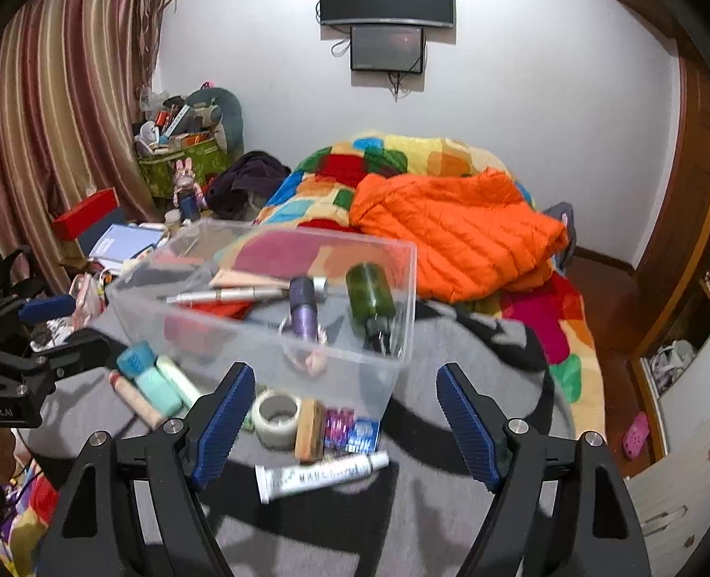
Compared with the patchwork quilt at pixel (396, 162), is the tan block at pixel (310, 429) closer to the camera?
yes

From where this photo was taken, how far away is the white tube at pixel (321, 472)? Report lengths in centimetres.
Depth: 15.0 centimetres.

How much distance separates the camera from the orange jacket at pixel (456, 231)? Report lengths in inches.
19.9 inches.

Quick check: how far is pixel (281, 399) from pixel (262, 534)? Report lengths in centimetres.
Close to 9.8 centimetres.

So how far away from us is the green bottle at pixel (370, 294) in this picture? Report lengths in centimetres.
Close to 26.6 centimetres.

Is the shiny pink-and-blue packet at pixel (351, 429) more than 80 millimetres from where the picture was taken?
yes

